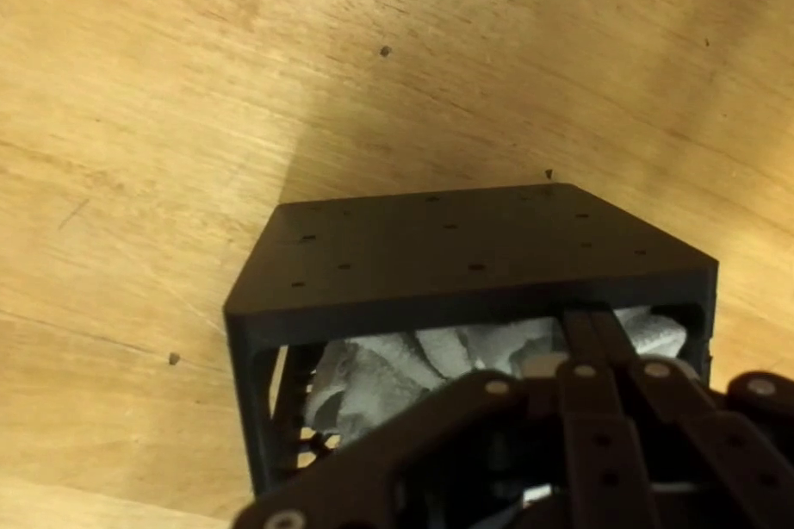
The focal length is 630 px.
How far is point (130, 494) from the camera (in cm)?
30.8
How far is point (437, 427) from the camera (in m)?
0.107
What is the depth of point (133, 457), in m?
0.302
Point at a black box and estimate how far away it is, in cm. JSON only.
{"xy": [468, 245], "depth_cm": 20.3}
